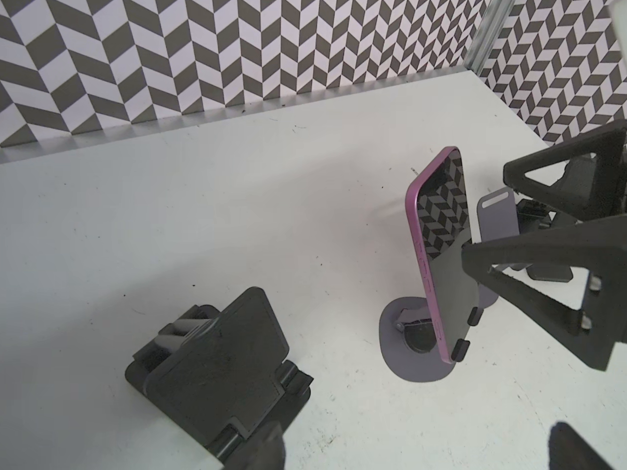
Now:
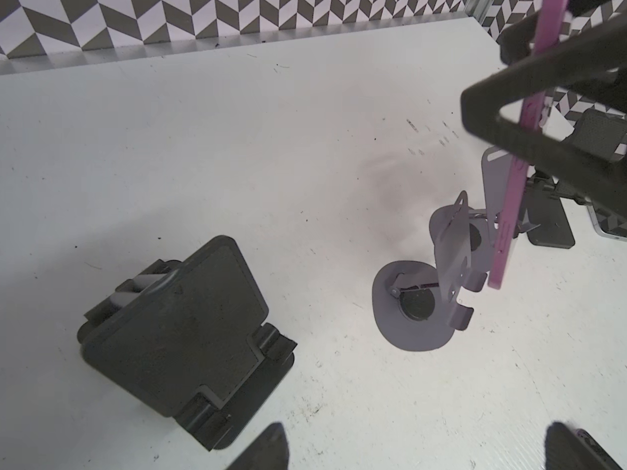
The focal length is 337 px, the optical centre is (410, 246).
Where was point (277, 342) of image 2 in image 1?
[296, 378]
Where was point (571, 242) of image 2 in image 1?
[569, 277]
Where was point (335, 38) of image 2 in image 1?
[346, 99]
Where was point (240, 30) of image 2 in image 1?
[263, 97]
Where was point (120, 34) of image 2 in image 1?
[163, 108]
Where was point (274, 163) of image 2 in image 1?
[291, 213]
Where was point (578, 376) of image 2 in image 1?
[581, 407]
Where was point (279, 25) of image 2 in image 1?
[296, 90]
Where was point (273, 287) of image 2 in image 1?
[292, 328]
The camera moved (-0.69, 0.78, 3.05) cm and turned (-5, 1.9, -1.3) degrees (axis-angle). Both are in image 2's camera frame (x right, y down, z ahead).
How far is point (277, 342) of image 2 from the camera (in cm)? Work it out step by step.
Match in image 1: (296, 378)
Lens distortion: small, but non-square pixels can throw off triangulation
Depth by eye ≈ 22.5 cm
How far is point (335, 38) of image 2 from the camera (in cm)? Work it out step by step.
Match in image 1: (346, 99)
Lens distortion: small, but non-square pixels can throw off triangulation
Depth by eye ≈ 44.4 cm
